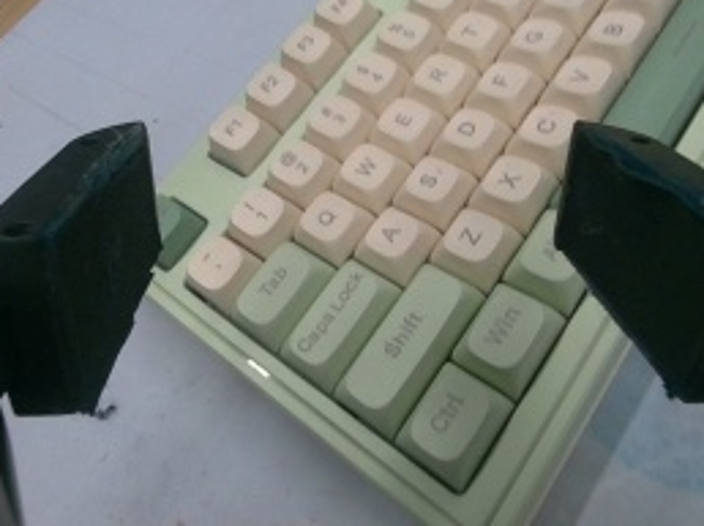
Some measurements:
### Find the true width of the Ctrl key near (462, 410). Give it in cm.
1.7 centimeters

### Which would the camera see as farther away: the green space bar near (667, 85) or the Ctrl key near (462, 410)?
the green space bar

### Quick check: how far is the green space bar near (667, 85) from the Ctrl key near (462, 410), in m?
0.099 meters

